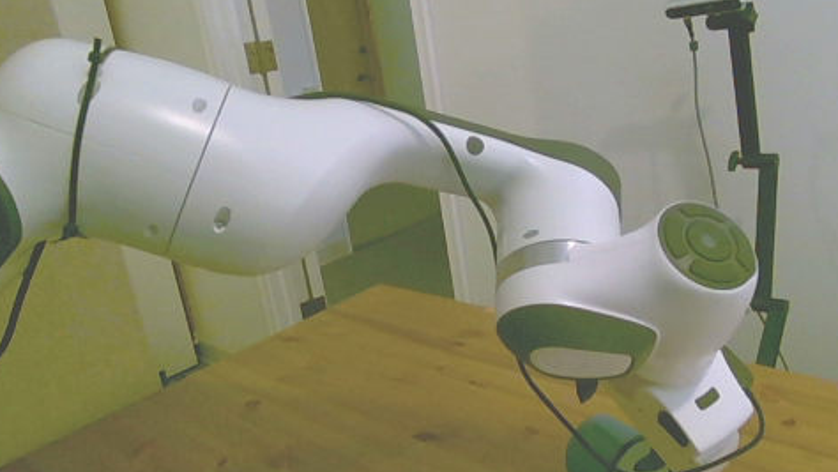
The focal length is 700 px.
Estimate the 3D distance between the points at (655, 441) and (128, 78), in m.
0.497
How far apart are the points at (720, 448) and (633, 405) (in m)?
0.087
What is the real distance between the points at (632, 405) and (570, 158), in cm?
24.1
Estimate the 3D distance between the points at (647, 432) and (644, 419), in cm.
1.4
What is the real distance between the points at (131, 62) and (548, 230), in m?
0.277
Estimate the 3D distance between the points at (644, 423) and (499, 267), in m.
0.223
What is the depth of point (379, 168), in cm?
45.2
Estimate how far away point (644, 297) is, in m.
0.449
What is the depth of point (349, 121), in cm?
43.2
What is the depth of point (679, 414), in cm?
52.9
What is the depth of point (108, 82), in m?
0.352
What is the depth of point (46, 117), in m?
0.339
